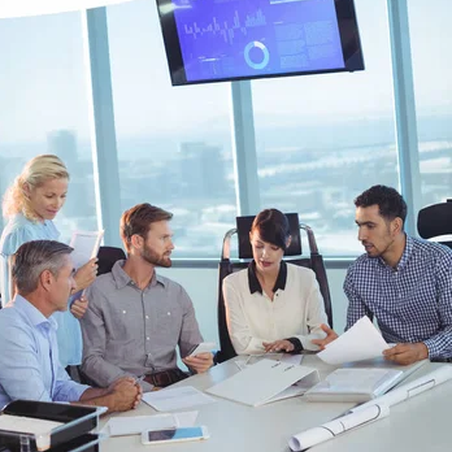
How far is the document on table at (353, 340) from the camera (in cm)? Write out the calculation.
Edges: (323, 362), (373, 323)
True size across the view ~ 24.0 cm
Size in pixels = sqrt((373 - 323)**2 + (362 - 323)**2) = 63 px
Focal length ~ 1030 px
Depth = focal length * true size / size in pixels = 1030 * 24.0 / 63 = 392.4 cm
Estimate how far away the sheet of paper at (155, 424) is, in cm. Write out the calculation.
Edges: (104, 427), (196, 420)
True size across the view ~ 30.0 cm
Size in pixels = sqrt((196 - 104)**2 + (427 - 420)**2) = 92 px
Depth = focal length * true size / size in pixels = 1030 * 30.0 / 92 = 335.9 cm
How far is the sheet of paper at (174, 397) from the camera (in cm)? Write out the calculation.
Edges: (144, 402), (209, 395)
True size across the view ~ 23.4 cm
Size in pixels = sqrt((209 - 144)**2 + (402 - 395)**2) = 65 px
Depth = focal length * true size / size in pixels = 1030 * 23.4 / 65 = 370.8 cm
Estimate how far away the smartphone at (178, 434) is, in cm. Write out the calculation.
Edges: (141, 437), (207, 432)
True size across the view ~ 20.2 cm
Size in pixels = sqrt((207 - 141)**2 + (437 - 432)**2) = 66 px
Depth = focal length * true size / size in pixels = 1030 * 20.2 / 66 = 315.2 cm
